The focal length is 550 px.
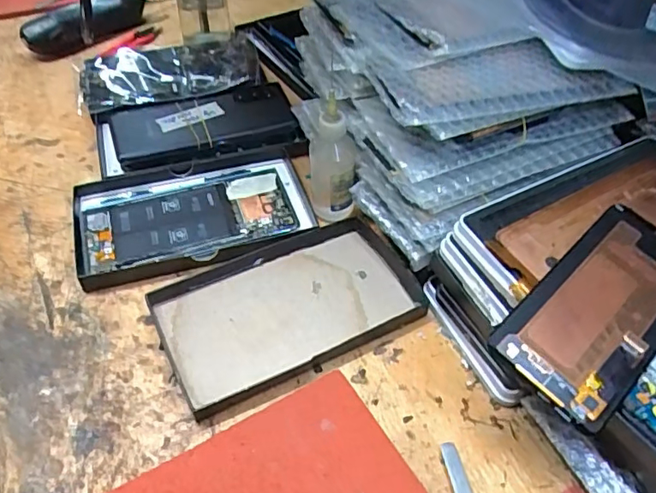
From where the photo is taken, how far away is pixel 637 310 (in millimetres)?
297

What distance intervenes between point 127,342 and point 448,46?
283 mm

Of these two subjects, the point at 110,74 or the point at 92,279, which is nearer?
the point at 92,279

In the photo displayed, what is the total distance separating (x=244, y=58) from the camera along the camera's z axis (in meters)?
0.60

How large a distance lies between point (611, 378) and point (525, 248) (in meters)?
0.09

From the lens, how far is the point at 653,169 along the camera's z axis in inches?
14.53

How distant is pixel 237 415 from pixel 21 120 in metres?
0.36

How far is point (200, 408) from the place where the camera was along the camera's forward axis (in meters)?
0.33

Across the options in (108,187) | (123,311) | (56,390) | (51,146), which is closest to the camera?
(56,390)

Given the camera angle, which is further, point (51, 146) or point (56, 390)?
point (51, 146)

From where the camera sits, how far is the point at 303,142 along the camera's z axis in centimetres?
48.2

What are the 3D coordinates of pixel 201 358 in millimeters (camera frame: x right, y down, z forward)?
(-82, 72, 356)

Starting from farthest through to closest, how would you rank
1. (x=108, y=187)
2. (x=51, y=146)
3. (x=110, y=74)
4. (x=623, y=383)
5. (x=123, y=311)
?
(x=110, y=74) > (x=51, y=146) > (x=108, y=187) > (x=123, y=311) > (x=623, y=383)

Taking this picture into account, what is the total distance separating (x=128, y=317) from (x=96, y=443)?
89 millimetres

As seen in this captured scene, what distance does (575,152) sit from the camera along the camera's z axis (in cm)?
38.0

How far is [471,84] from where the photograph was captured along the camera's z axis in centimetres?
34.0

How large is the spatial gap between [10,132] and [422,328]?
0.41 metres

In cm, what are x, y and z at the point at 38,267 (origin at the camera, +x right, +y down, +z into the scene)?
(-21.4, 1.5, 40.6)

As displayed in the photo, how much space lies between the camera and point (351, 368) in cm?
35.9

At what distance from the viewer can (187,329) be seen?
373mm

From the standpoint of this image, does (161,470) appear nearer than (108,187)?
Yes

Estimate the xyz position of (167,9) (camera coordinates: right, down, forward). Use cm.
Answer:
(-18.1, -26.7, 61.8)

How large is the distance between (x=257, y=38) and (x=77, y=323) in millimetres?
367
